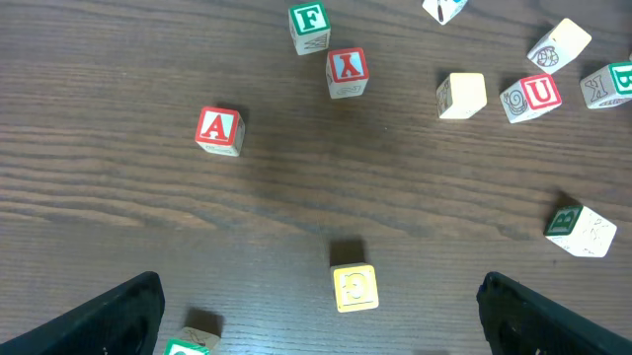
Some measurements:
<question>Along the viewing direction, how far away is the point at x=312, y=123 (cm)? Roughly is fine.</question>
<answer>29</answer>
<question>At what distance from the camera does the point at x=3, y=254 appear (cm)? Roughly is fine.</question>
<answer>25</answer>
<question>What's the camera depth reading for the point at x=518, y=225 (cm)? Roughly is fine.</question>
<answer>28</answer>
<question>Give me the depth of the point at x=331, y=262. I need it in cm. Roughly is fine.</question>
<answer>26</answer>
<question>Find the distance between the point at x=385, y=221 and the camera. I need it in cm. Roughly is fine.</question>
<answer>27</answer>
<question>Depth reading at the point at x=365, y=319 (cm)? Roughly is fine.</question>
<answer>26</answer>
<question>How far from the camera would you say the point at x=395, y=153 is (cm)? Roughly is fine.</question>
<answer>28</answer>
<question>I need the actual distance from the point at x=385, y=221 to the point at x=331, y=262, not the on-screen one. I need it in cm. Roughly is fine.</question>
<answer>6</answer>
